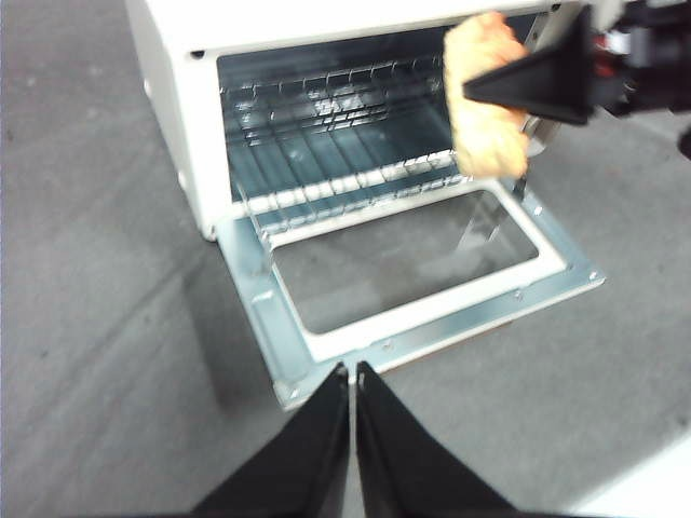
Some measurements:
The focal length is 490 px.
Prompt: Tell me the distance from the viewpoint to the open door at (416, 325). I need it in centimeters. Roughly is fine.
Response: About 37 cm.

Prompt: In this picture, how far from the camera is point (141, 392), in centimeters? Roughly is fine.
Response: Estimated at 35 cm.

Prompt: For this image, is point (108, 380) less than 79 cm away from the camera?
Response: Yes.

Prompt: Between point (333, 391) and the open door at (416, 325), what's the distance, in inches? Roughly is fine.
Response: 11 in

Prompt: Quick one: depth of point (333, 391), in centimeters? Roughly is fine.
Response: Roughly 10 cm.

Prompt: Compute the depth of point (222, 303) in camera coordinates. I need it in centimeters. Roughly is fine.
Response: I'd estimate 40 cm.

